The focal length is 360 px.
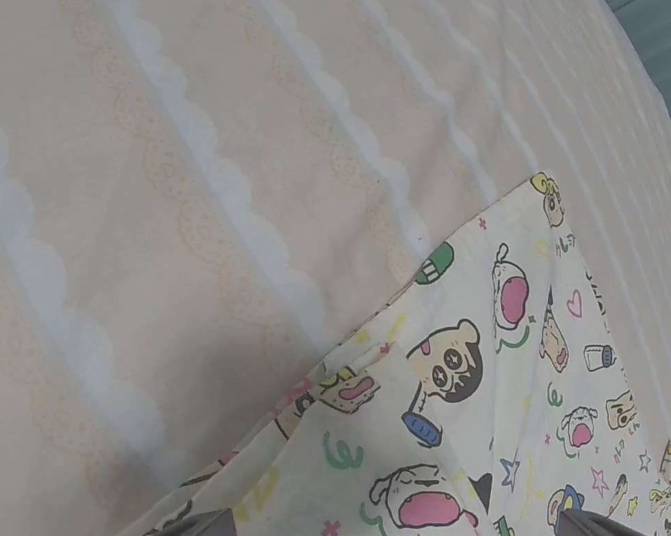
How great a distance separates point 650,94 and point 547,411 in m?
0.952

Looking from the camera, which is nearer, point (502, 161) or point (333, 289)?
point (333, 289)

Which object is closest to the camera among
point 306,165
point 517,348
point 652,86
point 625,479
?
point 306,165

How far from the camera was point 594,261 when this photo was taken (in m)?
0.277

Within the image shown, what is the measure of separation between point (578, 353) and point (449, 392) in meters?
0.149

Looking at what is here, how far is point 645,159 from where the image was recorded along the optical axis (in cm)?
46.3

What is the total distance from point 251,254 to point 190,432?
0.233 feet

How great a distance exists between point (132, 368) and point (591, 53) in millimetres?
704

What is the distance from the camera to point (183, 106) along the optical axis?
14.9cm

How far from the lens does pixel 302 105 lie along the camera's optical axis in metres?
0.177

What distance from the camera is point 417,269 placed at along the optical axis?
18.2cm

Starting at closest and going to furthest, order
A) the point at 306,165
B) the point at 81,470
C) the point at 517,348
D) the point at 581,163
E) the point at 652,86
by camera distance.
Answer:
the point at 81,470, the point at 306,165, the point at 517,348, the point at 581,163, the point at 652,86

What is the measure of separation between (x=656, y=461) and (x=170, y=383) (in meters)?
0.492

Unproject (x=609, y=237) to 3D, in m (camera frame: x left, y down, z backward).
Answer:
(-0.278, -0.044, -0.308)

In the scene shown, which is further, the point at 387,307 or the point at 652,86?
the point at 652,86

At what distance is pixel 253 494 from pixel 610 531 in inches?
4.15

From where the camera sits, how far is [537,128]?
11.20 inches

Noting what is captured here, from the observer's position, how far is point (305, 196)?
16.4 cm

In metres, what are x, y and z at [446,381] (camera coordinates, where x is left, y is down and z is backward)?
(-0.053, 0.055, -0.162)

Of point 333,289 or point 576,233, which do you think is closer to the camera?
point 333,289

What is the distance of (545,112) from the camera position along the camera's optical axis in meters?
0.302

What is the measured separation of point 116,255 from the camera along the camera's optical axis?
0.122 metres

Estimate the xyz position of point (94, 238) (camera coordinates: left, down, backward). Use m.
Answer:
(0.086, -0.014, -0.120)
